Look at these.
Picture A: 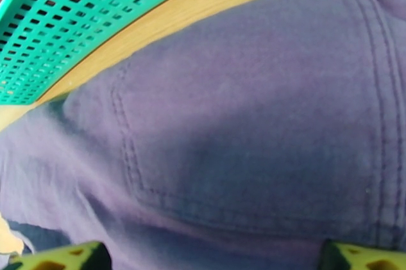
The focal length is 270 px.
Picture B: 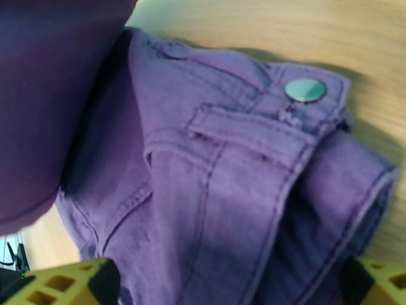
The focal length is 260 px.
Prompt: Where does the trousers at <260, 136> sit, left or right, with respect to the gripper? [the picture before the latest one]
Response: Right

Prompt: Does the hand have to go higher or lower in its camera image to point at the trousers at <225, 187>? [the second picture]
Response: Up

